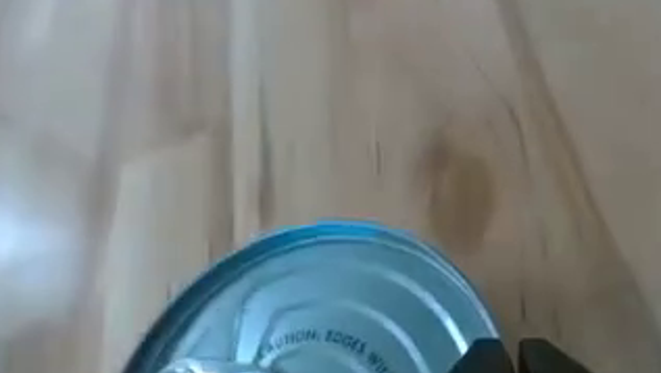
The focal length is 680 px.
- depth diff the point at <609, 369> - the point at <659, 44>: -3.4 cm
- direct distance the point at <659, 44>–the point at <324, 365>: 11.3 cm
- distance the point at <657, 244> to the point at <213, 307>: 9.4 cm
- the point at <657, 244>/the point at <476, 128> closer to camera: the point at <657, 244>
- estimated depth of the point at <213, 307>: 14.4 cm
